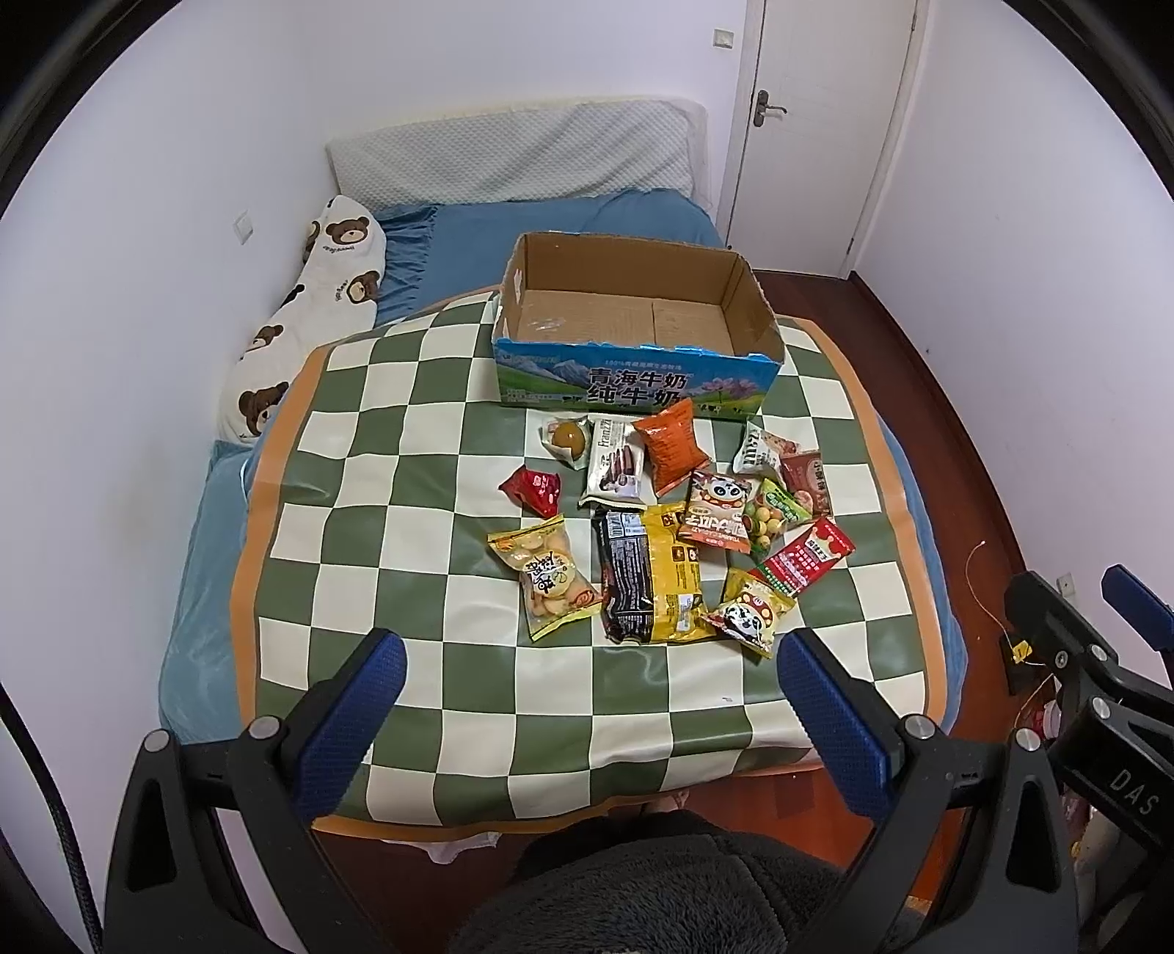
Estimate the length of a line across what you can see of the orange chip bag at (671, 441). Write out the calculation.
Actual size ≈ 7.7 cm
Edge pixels: (661, 410), (684, 479)
Size in the image = √((684 - 661)² + (479 - 410)²) = 73 px
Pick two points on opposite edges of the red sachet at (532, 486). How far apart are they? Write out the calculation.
Actual size ≈ 5.6 cm
Edge pixels: (512, 475), (558, 501)
Size in the image = √((558 - 512)² + (501 - 475)²) = 53 px
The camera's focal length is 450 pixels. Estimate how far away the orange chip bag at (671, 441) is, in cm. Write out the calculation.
Depth = focal length × actual size / size in the image = 450 × 7.7 / 73 = 47.5 cm
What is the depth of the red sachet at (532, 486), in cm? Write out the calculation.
Depth = focal length × actual size / size in the image = 450 × 5.6 / 53 = 47.5 cm
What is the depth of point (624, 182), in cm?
148.4
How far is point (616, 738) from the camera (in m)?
0.348
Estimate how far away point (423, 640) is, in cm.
38.4
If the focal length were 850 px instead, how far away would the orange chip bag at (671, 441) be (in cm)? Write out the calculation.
Depth = focal length × actual size / size in the image = 850 × 7.7 / 73 = 89.7 cm
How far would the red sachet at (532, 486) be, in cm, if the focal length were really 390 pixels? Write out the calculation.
Depth = focal length × actual size / size in the image = 390 × 5.6 / 53 = 41.2 cm
